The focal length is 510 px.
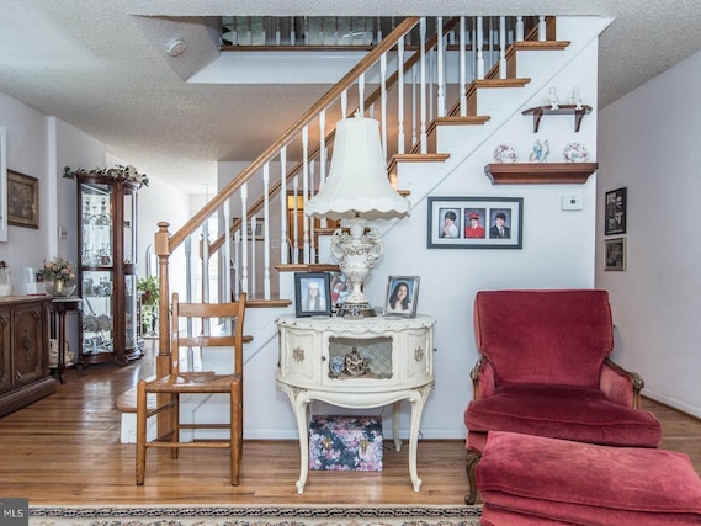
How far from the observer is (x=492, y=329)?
9.14ft

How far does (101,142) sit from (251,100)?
8.90 ft

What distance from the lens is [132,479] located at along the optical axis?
264 cm

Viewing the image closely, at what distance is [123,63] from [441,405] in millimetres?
3410

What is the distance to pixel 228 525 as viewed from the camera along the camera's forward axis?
7.13 ft

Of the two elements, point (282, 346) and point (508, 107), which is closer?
point (282, 346)

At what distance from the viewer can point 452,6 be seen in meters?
3.02

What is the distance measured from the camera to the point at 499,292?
2.85 m

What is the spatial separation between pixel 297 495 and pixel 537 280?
1940mm

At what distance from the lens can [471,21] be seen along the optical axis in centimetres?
452

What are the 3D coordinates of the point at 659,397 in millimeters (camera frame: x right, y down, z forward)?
(2524, 1097, 4253)

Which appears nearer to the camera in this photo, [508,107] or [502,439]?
[502,439]

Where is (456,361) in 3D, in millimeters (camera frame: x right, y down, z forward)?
(671, 625, 3268)

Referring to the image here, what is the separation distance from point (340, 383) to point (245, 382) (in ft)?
3.14

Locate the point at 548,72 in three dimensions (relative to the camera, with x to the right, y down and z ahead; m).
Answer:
(1.24, -1.19, 3.23)

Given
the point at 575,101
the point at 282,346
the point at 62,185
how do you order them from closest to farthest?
the point at 282,346, the point at 575,101, the point at 62,185

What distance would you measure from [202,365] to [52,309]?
2.70 m

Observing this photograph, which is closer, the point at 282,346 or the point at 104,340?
the point at 282,346

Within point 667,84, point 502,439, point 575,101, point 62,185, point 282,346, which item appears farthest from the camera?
point 62,185

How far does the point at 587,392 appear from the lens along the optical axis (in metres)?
2.57

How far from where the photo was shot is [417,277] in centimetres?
277

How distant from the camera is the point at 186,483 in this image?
8.51ft

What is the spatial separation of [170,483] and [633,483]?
82.4 inches
